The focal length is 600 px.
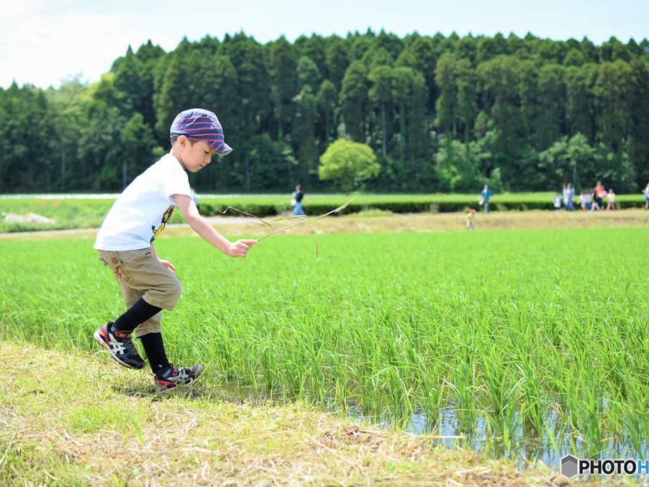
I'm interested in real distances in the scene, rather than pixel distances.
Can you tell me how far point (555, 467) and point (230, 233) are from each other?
19263mm

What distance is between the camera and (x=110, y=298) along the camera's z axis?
228 inches

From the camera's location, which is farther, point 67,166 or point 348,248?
point 67,166

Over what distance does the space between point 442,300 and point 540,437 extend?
2335 millimetres

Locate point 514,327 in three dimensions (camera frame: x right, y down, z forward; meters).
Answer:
(1.29, 0.57, 4.09)

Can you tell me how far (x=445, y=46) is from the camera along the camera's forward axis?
256ft

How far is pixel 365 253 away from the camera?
36.6ft

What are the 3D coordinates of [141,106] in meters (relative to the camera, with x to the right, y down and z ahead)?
(-21.14, -15.80, 69.44)

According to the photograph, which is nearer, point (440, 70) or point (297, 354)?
point (297, 354)

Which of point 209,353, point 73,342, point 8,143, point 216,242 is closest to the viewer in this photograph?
point 216,242

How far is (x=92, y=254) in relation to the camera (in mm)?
12082

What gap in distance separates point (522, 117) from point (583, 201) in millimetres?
36048

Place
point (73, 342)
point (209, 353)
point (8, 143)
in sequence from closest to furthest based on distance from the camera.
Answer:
point (209, 353) → point (73, 342) → point (8, 143)

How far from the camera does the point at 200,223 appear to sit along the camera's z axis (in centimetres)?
327

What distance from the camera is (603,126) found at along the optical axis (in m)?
62.4

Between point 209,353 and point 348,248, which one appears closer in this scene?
point 209,353

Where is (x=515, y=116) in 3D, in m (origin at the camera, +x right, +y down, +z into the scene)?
(19.69, -13.09, 62.27)

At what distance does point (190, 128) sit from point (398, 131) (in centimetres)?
6628

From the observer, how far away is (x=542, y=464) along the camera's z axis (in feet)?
7.98

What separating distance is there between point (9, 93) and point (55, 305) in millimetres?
73320

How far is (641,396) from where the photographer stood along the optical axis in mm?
2876

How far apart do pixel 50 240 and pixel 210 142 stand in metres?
17.0

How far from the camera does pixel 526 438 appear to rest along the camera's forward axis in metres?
2.86
